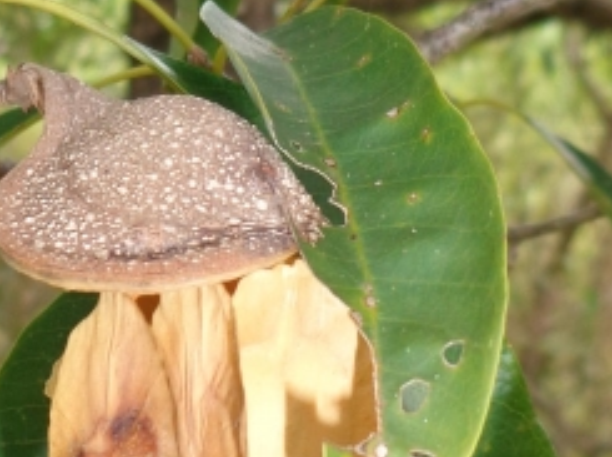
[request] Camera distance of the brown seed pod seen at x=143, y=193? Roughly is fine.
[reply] The brown seed pod seen at x=143, y=193 sits about 0.30m away.
